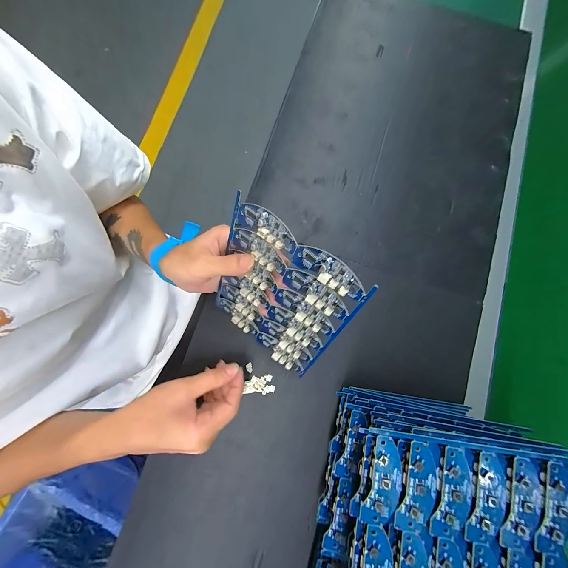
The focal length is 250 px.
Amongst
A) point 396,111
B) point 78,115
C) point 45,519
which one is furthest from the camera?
point 45,519

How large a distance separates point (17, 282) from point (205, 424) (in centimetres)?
19.9

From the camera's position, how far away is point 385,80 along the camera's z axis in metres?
0.412

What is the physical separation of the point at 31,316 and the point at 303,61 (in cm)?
51.1

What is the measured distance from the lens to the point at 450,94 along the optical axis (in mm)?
413

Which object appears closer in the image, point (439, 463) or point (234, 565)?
point (439, 463)

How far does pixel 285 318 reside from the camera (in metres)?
0.253

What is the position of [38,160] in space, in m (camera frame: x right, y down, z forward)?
(-0.207, -0.104, 0.211)

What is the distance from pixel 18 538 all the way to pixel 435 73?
1.585 meters

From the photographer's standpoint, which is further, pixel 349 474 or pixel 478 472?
pixel 349 474

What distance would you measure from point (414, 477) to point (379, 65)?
1.851ft

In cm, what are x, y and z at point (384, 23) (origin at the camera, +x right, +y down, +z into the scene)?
(17.1, -44.2, 42.5)

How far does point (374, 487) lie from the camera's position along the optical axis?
0.192 metres

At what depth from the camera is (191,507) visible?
0.303 metres

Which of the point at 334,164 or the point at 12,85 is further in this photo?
the point at 334,164

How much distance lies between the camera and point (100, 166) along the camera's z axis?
0.902 feet

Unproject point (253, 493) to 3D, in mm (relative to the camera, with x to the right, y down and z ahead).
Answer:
(-38, 255, 305)

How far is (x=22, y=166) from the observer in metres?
0.199

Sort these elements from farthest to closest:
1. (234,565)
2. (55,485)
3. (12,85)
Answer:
1. (55,485)
2. (234,565)
3. (12,85)

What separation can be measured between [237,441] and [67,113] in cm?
37.9

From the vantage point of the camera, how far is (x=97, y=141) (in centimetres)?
26.3

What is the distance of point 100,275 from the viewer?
0.315 m
